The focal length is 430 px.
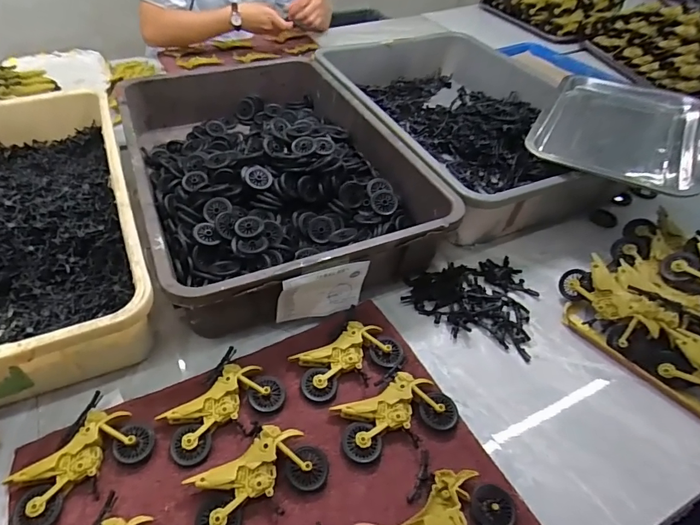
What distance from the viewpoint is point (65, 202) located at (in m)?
0.534

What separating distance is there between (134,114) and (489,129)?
0.620 metres

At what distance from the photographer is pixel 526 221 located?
0.643 meters

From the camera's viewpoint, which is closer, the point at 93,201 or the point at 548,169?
the point at 93,201

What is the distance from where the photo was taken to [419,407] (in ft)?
1.438

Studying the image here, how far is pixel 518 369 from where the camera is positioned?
0.503 meters

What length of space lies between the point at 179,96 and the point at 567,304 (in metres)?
0.706

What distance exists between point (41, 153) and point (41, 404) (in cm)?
45.9

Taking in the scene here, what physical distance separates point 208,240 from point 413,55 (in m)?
0.661

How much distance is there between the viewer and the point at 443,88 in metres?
0.970

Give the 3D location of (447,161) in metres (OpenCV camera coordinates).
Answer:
(0.166, -0.175, 0.768)

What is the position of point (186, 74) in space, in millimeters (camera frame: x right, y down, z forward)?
(-294, -339, 750)

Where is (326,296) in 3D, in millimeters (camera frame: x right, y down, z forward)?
(-28, 38, 490)

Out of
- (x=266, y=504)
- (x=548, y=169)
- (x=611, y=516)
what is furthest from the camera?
(x=548, y=169)

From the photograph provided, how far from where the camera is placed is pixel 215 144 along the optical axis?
68.7 centimetres

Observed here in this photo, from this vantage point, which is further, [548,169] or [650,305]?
[548,169]

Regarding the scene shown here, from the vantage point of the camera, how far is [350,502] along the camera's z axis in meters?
0.374

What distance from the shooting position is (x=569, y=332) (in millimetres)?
538

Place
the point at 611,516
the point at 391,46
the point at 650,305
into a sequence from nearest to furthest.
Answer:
the point at 611,516 < the point at 650,305 < the point at 391,46

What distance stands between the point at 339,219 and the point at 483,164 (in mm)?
298

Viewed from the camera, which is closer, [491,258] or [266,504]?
[266,504]

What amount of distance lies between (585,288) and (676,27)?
2.557ft

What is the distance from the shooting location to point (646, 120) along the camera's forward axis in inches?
28.92
